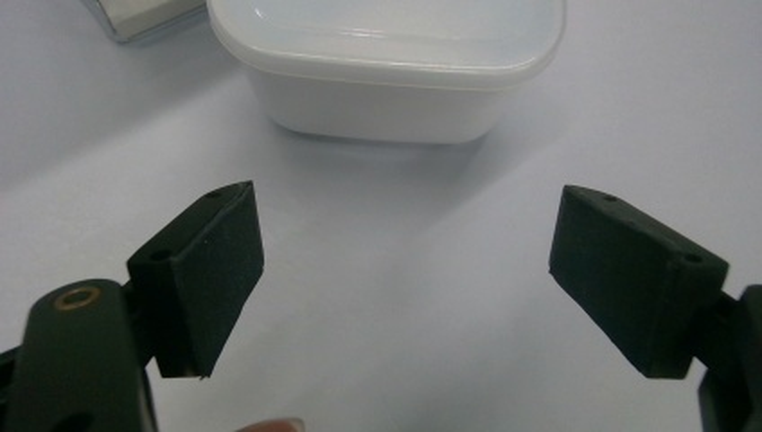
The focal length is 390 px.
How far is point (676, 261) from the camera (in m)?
0.071
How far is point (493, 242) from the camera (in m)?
0.177
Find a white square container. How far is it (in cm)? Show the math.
Pixel: (387, 74)
Endpoints: (248, 72), (538, 72)
Size in pixels = 538 - 248 = 290 px
Real size: about 10.1 cm
Depth = focal length * real size / size in pixels = 390 * 10.1 / 290 = 13.6 cm
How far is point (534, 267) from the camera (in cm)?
17.4
